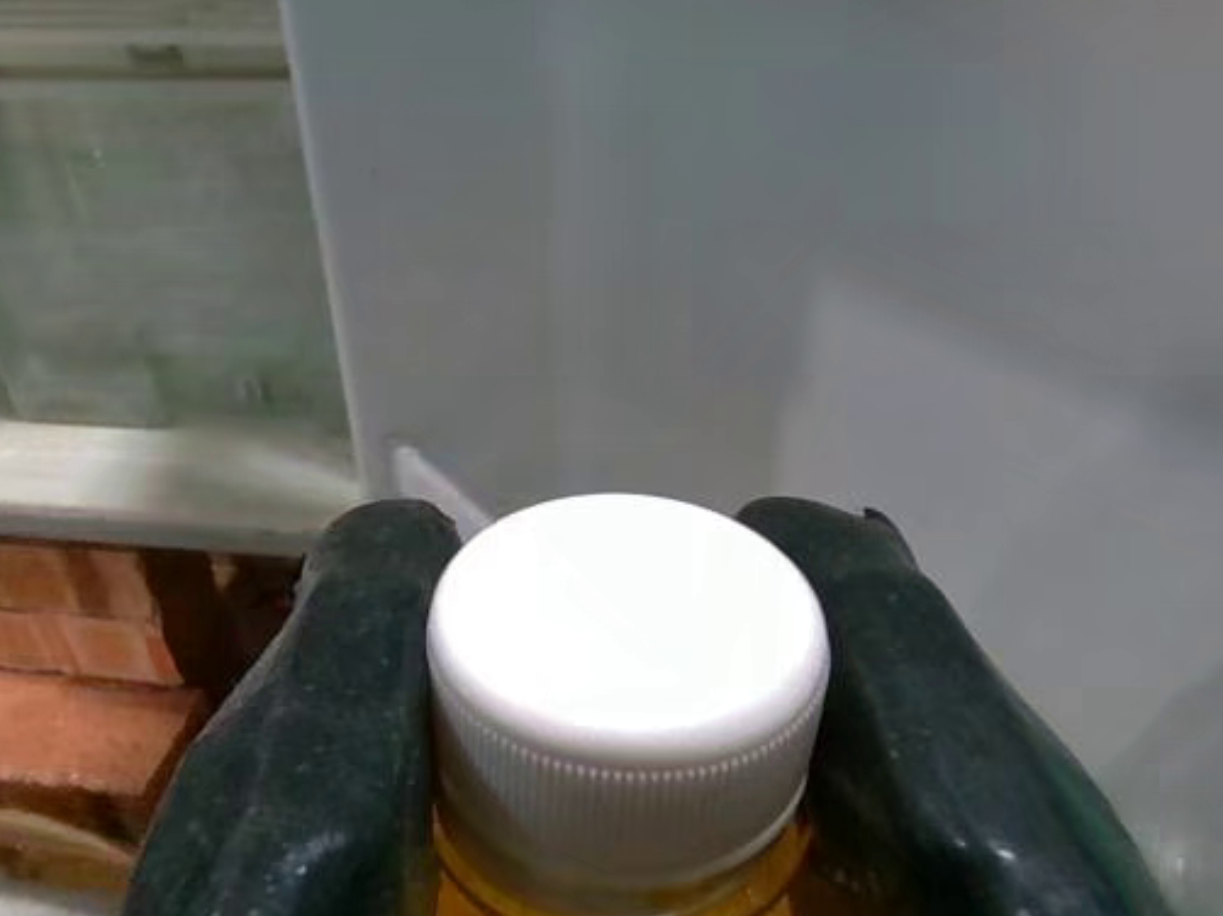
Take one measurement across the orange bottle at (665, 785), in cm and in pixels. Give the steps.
True size: about 2.5 cm
Opposite edges: (442, 785), (802, 785)
Size in the image = 802 - 442 = 360 px
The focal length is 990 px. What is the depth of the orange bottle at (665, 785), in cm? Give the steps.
Distance from the camera = focal length * true size / size in the image = 990 * 2.5 / 360 = 6.9 cm
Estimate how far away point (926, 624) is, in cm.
6.9
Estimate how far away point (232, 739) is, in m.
0.06
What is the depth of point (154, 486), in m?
0.61
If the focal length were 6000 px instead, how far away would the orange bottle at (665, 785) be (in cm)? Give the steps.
Distance from the camera = focal length * true size / size in the image = 6000 * 2.5 / 360 = 41.7 cm
